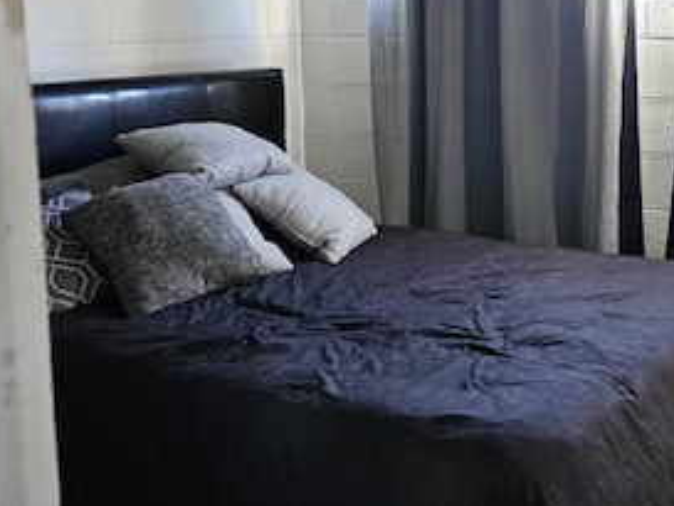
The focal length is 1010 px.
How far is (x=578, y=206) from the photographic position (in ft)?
11.4

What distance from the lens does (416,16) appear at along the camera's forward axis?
3.71m

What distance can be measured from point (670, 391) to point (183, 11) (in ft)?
7.99

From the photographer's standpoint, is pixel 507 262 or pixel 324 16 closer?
pixel 507 262

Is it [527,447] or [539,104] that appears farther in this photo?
[539,104]

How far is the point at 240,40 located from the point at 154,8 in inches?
17.4

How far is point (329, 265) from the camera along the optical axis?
9.82ft

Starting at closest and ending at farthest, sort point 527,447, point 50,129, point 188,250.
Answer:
point 527,447, point 188,250, point 50,129

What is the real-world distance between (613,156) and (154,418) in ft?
6.08

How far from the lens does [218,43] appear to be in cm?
390

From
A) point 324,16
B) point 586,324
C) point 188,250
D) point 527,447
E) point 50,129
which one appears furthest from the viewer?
point 324,16

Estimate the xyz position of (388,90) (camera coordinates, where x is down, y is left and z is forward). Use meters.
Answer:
(-0.63, -0.20, 3.86)

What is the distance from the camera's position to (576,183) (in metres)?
3.46

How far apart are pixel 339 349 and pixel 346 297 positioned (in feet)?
1.44

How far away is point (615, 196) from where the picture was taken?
3354 mm

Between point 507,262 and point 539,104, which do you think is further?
point 539,104

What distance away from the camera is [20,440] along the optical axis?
562mm

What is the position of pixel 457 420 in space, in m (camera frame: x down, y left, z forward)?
(0.30, -0.22, 1.82)

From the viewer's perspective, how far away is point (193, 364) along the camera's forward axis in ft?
7.32

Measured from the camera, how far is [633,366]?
202 cm

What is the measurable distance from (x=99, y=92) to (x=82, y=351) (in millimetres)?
1219

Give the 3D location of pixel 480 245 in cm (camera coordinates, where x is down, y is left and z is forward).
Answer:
(-2, -45, 314)

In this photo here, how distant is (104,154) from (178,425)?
1.48m
